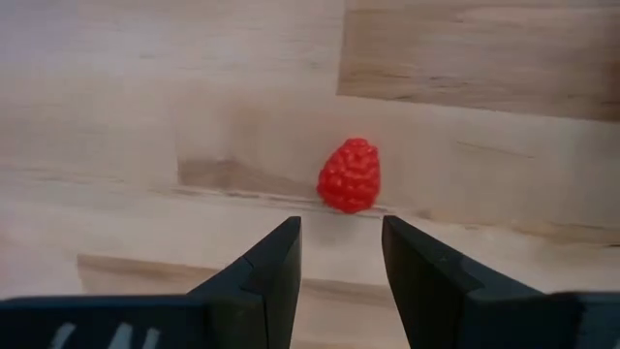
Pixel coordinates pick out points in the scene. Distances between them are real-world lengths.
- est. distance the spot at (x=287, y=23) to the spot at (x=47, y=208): 0.140 metres
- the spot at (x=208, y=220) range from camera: 0.144 metres
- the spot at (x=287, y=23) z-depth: 0.109 metres
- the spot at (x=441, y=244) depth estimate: 0.082 metres
